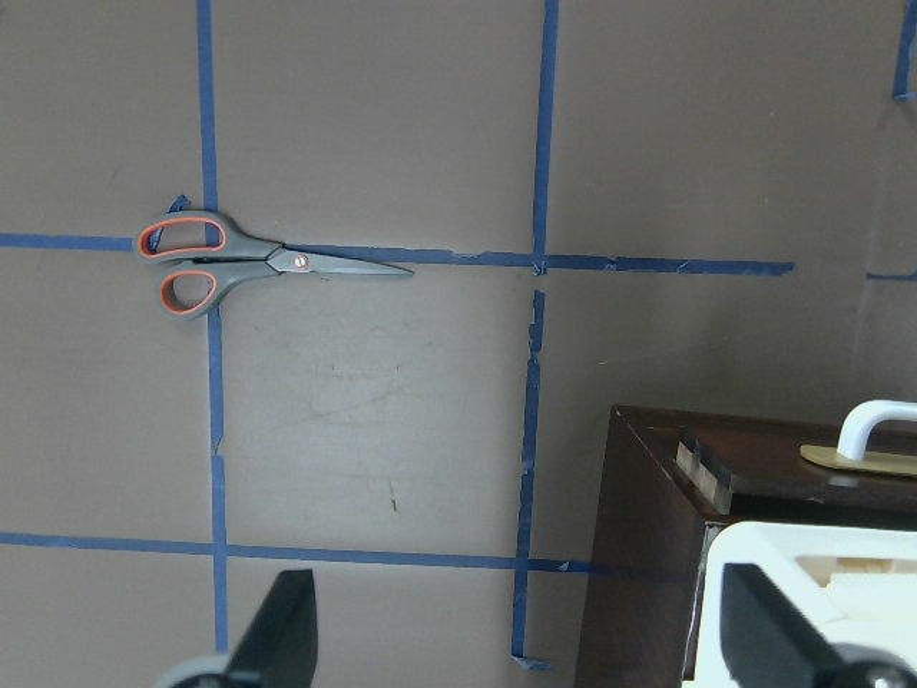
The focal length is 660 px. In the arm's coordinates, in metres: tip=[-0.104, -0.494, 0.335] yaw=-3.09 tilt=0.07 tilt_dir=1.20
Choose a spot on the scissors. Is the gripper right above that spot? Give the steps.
Scissors: at (265, 261)
Going straight down, the gripper lands at: (491, 347)
Offset right in the image ≈ -0.166 m
Offset up in the image ≈ 0.066 m
Image right, in the arm's axes = (cos(yaw), sin(yaw)) = (cos(-3.09), sin(-3.09)) = (-0.999, -0.052)
Image up, in the arm's axes = (-sin(yaw), cos(yaw)) = (0.052, -0.999)
Move = offset right · image right + offset up · image up = -0.166 · (-0.999, -0.052) + 0.066 · (0.052, -0.999) = (0.169, -0.057) m
New position = tip + move = (-0.104, -0.494) + (0.169, -0.057) = (0.065, -0.551) m
Distance to move = √(0.169² + (-0.057)²) = 0.178 m
Lined up (within 0.02 m)? 0.178 ≥ 0.02, so no
